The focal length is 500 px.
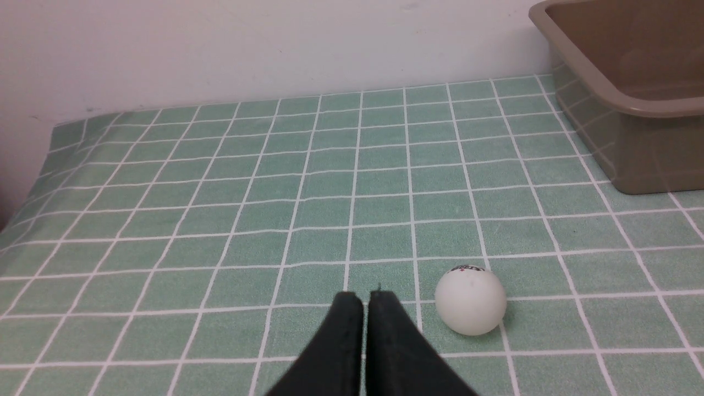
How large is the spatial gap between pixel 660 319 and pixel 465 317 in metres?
0.12

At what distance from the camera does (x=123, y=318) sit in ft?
1.02

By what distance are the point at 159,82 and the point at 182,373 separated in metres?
0.37

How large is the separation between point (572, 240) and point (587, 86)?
0.10m

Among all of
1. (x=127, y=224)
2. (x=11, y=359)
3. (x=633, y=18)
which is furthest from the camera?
(x=633, y=18)

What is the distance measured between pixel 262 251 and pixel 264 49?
259 millimetres

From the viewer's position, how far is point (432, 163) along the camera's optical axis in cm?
42.4

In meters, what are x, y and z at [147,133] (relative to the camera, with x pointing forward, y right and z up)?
(0.501, -0.207, 0.071)

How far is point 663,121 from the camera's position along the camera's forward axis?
313mm

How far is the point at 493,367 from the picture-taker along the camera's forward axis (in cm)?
26.7

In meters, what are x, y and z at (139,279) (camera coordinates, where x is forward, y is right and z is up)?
(0.339, -0.145, -0.051)

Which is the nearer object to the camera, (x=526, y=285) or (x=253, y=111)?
(x=526, y=285)

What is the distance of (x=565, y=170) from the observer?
0.40m

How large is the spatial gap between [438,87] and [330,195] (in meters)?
0.21

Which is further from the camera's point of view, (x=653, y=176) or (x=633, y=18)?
(x=633, y=18)

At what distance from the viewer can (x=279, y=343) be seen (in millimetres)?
289

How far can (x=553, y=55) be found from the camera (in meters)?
0.45

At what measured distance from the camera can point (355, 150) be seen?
1.473 feet

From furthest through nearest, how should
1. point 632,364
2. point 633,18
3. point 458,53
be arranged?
point 458,53, point 633,18, point 632,364

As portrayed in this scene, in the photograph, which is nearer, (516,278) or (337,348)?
(337,348)

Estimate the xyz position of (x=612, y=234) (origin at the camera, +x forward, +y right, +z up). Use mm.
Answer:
(342, 177, -21)

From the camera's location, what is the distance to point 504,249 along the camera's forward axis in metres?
0.34

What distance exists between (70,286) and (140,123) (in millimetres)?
232
